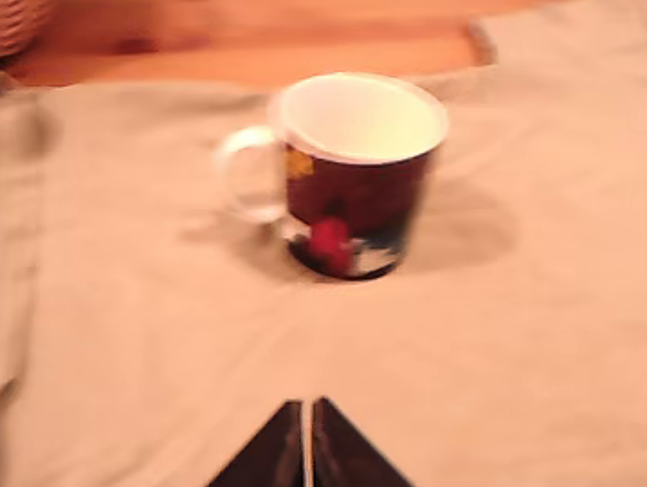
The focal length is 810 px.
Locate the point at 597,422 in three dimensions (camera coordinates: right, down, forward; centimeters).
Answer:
(11.8, 7.8, 36.2)

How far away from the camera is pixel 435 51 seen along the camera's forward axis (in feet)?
2.067

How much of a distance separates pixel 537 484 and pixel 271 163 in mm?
229

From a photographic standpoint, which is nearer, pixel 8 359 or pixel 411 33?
pixel 8 359

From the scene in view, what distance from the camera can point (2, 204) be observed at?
42.4 centimetres

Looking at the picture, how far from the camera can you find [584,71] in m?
0.617

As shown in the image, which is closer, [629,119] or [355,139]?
[355,139]

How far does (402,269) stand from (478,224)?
63 mm

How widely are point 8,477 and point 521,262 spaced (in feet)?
0.907

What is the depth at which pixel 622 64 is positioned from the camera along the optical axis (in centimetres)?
63.2

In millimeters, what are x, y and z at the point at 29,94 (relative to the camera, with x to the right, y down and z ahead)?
(-184, -93, 501)

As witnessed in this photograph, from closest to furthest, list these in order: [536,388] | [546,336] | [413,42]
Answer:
[536,388] → [546,336] → [413,42]

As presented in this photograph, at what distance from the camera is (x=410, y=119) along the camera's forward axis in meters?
0.412

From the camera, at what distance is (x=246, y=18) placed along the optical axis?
2.110 feet

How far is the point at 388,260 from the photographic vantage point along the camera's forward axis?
1.369 ft

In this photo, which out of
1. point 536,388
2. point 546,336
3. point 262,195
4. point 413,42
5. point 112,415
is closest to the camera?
point 112,415

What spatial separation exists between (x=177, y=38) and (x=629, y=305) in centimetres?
36.9

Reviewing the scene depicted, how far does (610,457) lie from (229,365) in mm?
165

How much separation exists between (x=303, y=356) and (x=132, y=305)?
0.085 m

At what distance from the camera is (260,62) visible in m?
0.589

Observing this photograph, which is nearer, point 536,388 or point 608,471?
point 608,471

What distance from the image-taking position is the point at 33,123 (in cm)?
47.9

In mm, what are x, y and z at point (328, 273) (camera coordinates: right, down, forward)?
(3, 15, 414)
